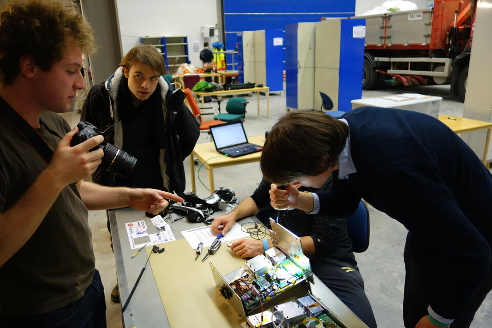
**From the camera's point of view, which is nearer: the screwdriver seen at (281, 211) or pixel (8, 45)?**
pixel (8, 45)

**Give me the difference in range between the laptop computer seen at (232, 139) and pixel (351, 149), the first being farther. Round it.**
roughly 1.6 metres

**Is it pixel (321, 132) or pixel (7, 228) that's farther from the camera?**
pixel (321, 132)

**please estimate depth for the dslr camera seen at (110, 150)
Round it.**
roughly 1.4 metres

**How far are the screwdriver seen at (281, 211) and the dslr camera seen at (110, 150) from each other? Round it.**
roughly 0.9 metres

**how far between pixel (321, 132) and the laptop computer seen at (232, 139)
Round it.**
roughly 1.7 metres

